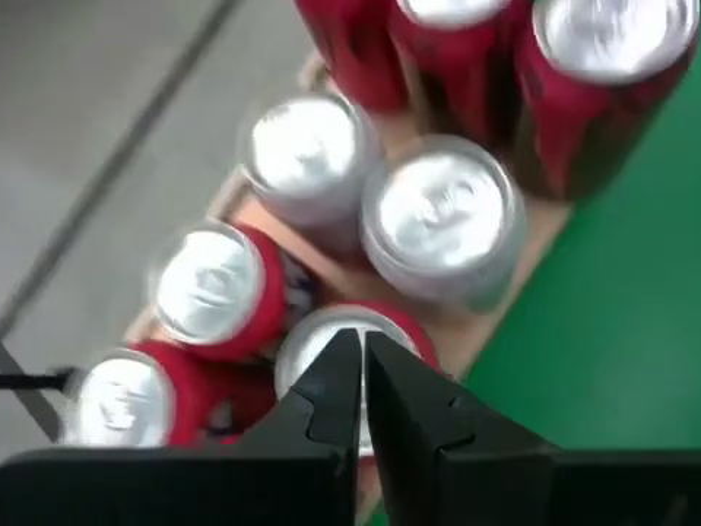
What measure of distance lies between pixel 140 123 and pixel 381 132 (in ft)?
4.888

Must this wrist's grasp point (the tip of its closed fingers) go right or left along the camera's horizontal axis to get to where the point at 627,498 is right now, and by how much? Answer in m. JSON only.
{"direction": "right", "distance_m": 0.018}

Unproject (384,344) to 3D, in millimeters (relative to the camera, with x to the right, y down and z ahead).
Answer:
(7, 17, 97)

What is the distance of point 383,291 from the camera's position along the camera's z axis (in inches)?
11.71

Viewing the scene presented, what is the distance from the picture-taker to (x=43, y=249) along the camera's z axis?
1553mm

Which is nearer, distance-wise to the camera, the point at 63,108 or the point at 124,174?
the point at 124,174

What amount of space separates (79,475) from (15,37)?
2.460 meters

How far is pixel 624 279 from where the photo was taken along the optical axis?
0.310 m

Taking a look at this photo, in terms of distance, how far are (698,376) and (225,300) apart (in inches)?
10.87

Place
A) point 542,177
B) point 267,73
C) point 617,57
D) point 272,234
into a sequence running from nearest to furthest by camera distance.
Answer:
point 617,57, point 542,177, point 272,234, point 267,73

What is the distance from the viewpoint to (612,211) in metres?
0.322

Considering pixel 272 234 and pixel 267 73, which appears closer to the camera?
pixel 272 234

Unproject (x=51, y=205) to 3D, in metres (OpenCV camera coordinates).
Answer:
(-1.050, -0.203, 1.588)

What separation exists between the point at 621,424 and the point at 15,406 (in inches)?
68.18

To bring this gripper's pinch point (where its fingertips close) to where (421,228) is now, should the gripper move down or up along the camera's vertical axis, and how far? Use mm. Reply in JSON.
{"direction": "up", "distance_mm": 33}

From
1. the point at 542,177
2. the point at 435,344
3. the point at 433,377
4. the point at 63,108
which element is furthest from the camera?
the point at 63,108

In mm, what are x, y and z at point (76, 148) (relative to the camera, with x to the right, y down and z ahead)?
(-978, -409, 1620)

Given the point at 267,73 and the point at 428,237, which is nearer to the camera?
the point at 428,237

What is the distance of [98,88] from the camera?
5.440ft

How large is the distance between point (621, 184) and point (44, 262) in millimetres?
1728

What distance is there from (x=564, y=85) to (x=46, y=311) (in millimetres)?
1716

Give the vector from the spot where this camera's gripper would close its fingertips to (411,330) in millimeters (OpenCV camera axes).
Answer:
(20, 5, 67)

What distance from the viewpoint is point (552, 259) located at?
324mm

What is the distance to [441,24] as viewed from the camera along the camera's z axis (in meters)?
0.199

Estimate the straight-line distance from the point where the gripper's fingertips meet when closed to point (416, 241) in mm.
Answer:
78

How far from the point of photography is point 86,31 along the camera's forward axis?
174.1 cm

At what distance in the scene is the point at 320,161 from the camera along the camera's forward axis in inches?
7.82
